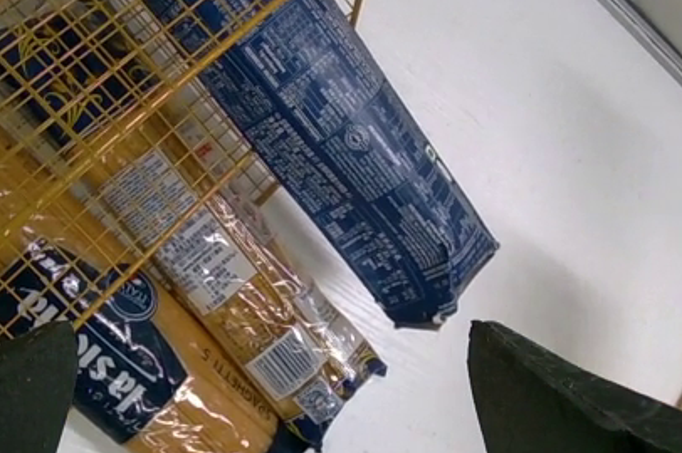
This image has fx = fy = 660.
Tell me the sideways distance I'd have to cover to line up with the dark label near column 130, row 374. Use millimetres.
Looks like 76 mm to the left.

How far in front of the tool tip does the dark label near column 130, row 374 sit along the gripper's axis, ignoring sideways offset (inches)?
Estimated 3 in.

